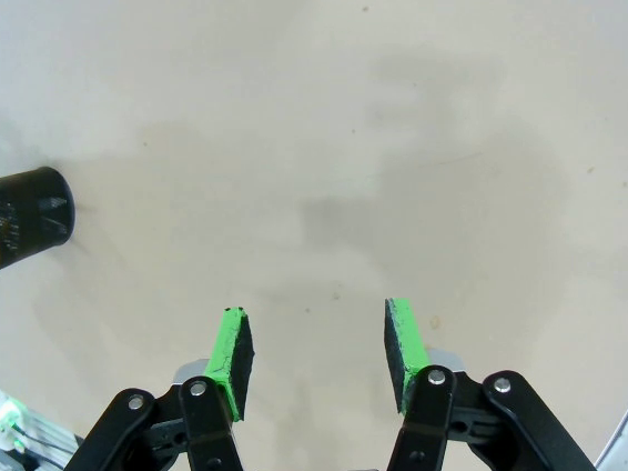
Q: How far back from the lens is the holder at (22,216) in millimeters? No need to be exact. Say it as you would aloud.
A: Two hundred seventy-five millimetres.
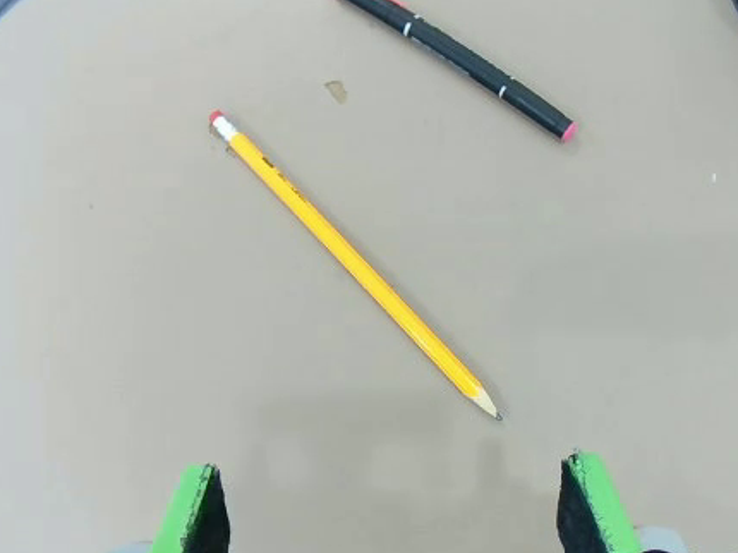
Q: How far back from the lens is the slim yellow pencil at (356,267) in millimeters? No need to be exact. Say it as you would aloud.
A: Two hundred fifty-two millimetres.
